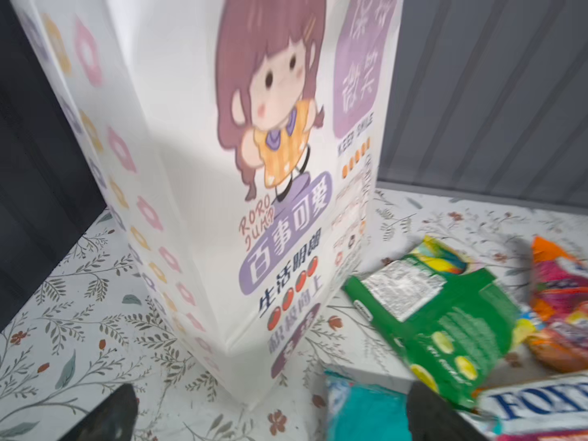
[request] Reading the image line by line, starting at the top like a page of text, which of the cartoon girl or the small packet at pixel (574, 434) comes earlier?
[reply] the cartoon girl
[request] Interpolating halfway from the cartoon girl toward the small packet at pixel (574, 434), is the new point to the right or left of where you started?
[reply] right
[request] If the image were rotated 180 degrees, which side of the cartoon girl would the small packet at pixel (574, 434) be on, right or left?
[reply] left
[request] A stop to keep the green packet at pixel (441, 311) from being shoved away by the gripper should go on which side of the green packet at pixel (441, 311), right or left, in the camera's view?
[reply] right
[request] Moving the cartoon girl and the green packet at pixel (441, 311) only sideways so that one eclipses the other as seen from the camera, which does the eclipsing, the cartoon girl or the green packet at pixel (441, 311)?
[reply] the cartoon girl
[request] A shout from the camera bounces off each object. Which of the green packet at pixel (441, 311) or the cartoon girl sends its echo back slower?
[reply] the green packet
